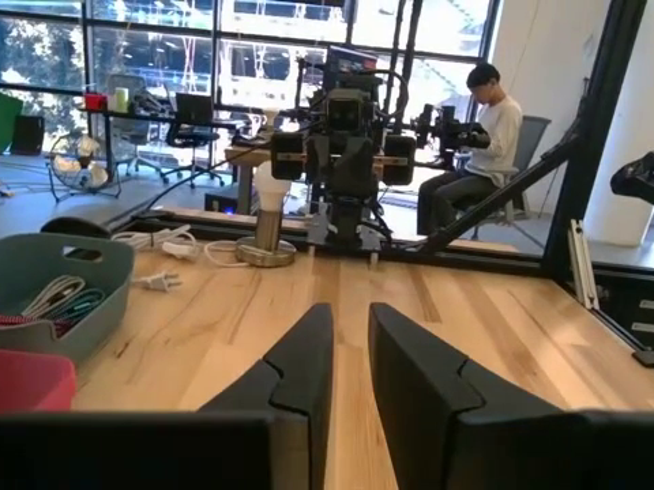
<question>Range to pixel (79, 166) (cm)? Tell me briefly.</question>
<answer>Pixel (79, 166) is at a depth of 422.9 centimeters.</answer>
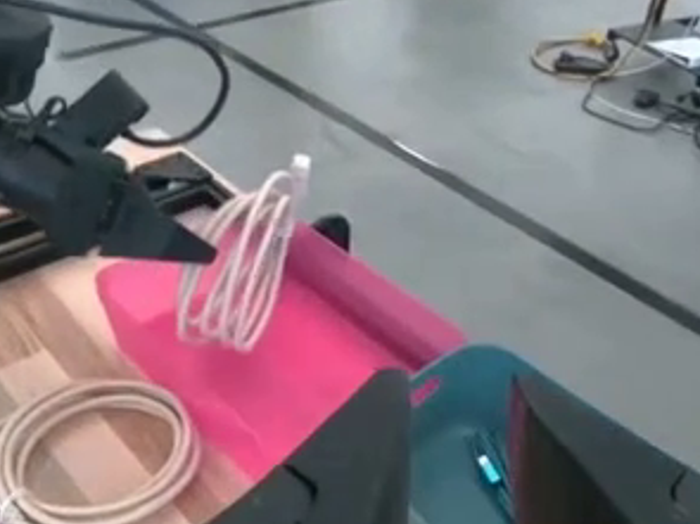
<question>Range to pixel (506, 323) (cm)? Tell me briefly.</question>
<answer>Pixel (506, 323) is at a depth of 212.3 centimeters.</answer>
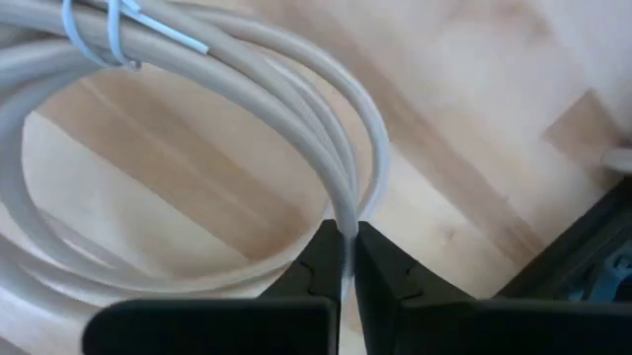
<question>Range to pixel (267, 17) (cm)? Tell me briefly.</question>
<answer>Pixel (267, 17) is at a depth of 13.3 centimeters.</answer>
